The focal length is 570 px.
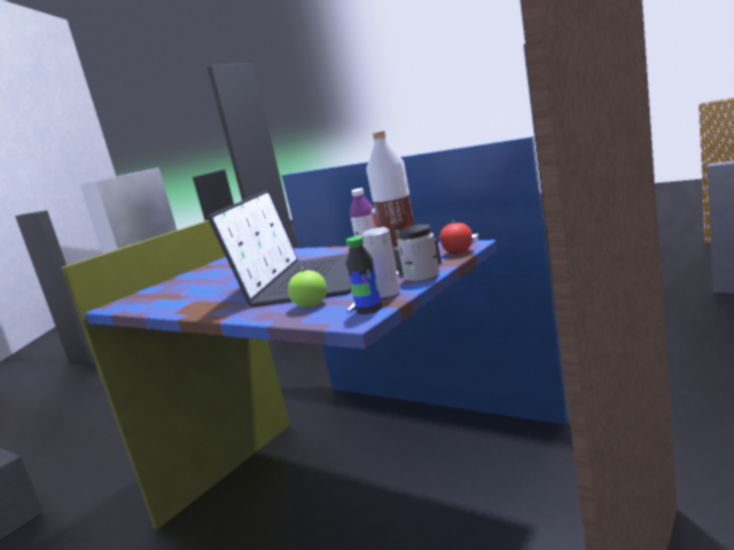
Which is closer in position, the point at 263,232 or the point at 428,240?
the point at 428,240

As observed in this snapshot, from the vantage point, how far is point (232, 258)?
1.24 meters

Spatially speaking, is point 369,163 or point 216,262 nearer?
point 369,163

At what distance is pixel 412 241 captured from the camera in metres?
1.16

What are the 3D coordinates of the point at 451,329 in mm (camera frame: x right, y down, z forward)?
(286, 185, 1926)

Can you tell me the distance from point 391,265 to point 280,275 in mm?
419

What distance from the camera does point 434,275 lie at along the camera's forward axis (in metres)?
1.18

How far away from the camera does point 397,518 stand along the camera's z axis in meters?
1.53

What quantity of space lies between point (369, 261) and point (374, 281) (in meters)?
0.04

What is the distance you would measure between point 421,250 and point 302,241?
43.16 inches

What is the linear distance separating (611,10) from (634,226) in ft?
1.19

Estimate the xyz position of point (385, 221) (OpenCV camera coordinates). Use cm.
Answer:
(4.4, -12.5, 133.6)

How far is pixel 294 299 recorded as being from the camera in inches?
45.07

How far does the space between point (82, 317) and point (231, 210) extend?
0.57 meters

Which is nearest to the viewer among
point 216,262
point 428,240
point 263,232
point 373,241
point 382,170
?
point 373,241

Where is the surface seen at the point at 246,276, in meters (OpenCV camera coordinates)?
(-0.269, 0.004, 1.266)

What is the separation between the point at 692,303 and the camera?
2473 mm

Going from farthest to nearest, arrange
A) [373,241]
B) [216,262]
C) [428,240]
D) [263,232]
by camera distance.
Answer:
[216,262] > [263,232] > [428,240] > [373,241]

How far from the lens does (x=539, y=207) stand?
161.3cm

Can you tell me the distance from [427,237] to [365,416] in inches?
43.94

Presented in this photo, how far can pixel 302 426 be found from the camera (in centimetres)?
211.5

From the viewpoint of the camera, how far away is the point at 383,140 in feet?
4.30

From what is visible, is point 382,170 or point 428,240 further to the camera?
point 382,170
